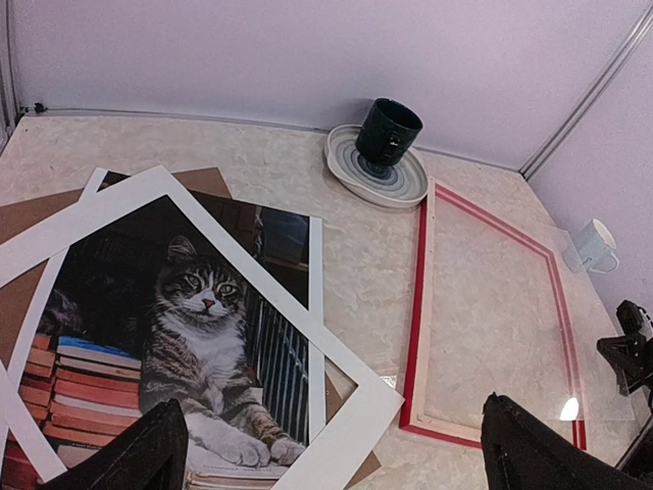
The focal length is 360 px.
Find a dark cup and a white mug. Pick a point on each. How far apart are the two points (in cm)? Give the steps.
Dark cup: at (391, 128), depth ~ 52.4 cm
White mug: at (595, 244), depth ~ 60.5 cm
Offset in the image plane ~ 49.1 cm
Depth offset = 60.5 - 52.4 = 8.1 cm
Distance = sqrt(offset in the image plane**2 + depth offset**2) = sqrt(49.1**2 + 8.1**2) = 49.8 cm
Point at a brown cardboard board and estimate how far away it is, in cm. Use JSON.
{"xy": [23, 214], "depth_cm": 30.4}
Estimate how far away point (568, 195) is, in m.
0.815
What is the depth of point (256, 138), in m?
0.532
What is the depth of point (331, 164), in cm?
52.1
